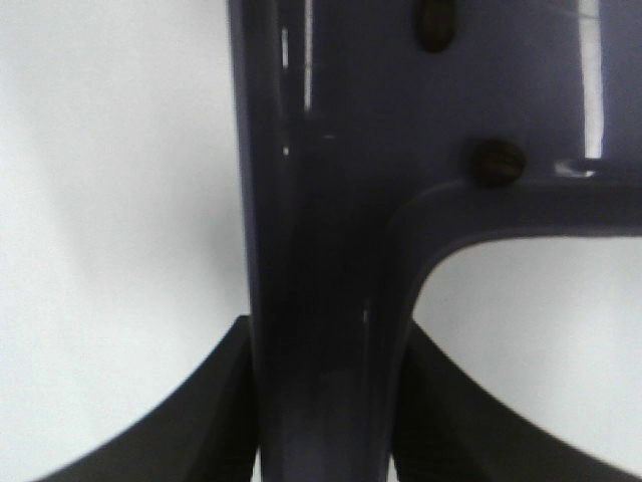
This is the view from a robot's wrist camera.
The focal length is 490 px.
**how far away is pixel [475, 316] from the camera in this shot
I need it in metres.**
approx. 0.150 metres

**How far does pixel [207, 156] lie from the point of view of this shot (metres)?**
approx. 0.131 metres

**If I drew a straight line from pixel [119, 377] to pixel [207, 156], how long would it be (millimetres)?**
approx. 79 millimetres

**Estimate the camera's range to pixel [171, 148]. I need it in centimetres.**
approx. 13.0 centimetres

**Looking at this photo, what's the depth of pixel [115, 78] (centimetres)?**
approx. 12.3 centimetres

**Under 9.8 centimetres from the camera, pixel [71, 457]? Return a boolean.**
false

